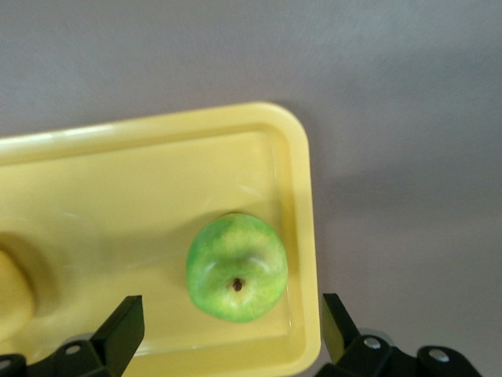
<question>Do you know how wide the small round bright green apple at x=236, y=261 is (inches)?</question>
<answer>It's about 2.9 in across.</answer>
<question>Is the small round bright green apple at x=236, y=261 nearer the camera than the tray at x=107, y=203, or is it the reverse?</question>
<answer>The small round bright green apple, by the look of it.</answer>
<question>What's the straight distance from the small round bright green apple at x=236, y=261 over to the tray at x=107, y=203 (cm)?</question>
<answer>Around 12.4 cm.</answer>
